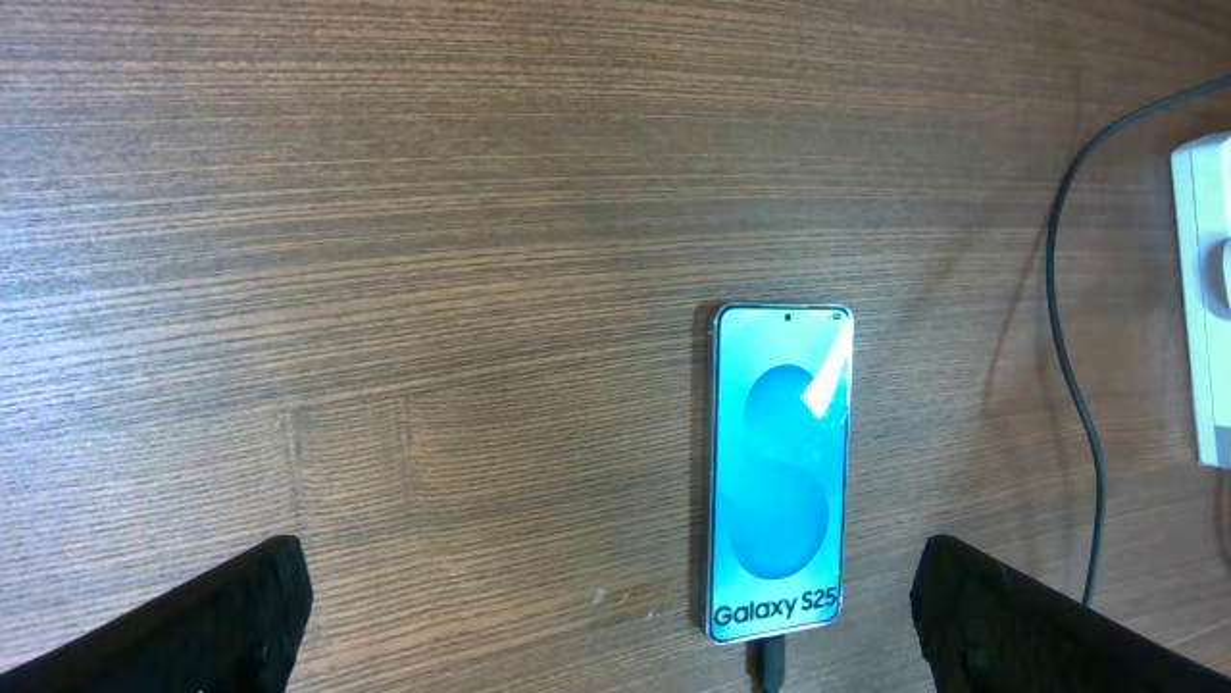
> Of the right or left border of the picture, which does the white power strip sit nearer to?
right
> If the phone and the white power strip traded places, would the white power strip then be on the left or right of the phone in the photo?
left
